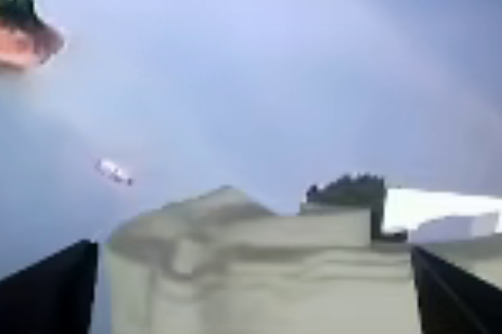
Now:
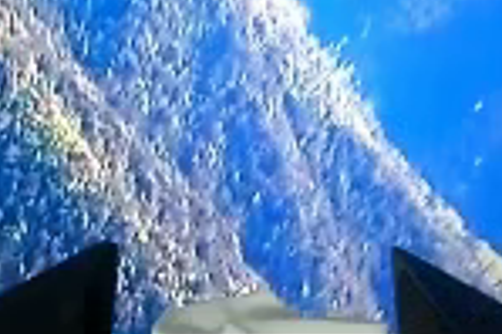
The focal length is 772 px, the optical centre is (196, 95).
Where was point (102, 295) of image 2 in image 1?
on the gripper
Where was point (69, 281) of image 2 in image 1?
on the gripper
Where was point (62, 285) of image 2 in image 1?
on the gripper
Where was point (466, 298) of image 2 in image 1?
on the gripper
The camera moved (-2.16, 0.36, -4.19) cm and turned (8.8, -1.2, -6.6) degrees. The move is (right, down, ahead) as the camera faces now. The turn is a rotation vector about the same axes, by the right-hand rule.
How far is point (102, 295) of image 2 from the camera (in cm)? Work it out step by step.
In image 1: it moves with the camera, so can't triangulate
Estimated depth ≈ 15.3 cm
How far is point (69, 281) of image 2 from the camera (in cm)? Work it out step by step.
In image 1: it moves with the camera, so can't triangulate
Estimated depth ≈ 13.8 cm
